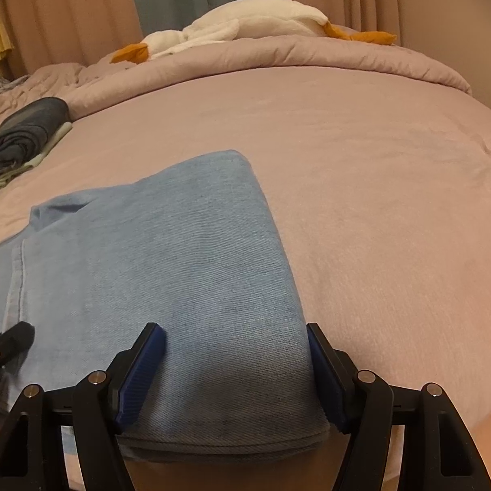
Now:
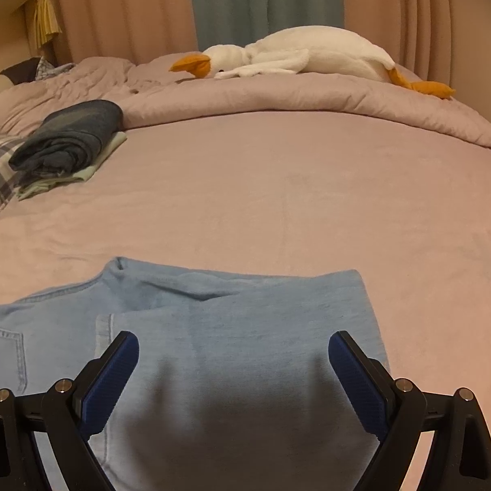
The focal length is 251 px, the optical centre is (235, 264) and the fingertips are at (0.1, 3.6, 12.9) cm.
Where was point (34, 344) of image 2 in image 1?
out of view
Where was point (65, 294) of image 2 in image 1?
[4, 244]
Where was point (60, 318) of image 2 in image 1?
out of view
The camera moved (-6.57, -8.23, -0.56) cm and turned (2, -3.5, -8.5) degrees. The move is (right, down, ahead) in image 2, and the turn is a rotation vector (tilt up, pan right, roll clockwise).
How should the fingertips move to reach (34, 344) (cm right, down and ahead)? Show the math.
In image 1: out of view, so can't triangulate
Depth by eye ≈ 17.1 cm
Right of the camera ≈ -19.1 cm
Down from the camera ≈ 7.6 cm
Offset = (right, down, depth) - fingertips = (-19.1, 7.6, 17.1) - (0.1, 3.6, 12.9) = (-19.2, 4.0, 4.2) cm
Would closing now pinch that exact spot? no
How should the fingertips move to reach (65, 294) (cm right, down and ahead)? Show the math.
In image 1: (4, 244)
Lens distortion: too large to triangulate
Depth by eye ≈ 21.0 cm
Right of the camera ≈ -17.3 cm
Down from the camera ≈ 3.1 cm
Offset = (right, down, depth) - fingertips = (-17.3, 3.1, 21.0) - (0.1, 3.6, 12.9) = (-17.4, -0.5, 8.1) cm
Would closing now pinch that exact spot? no
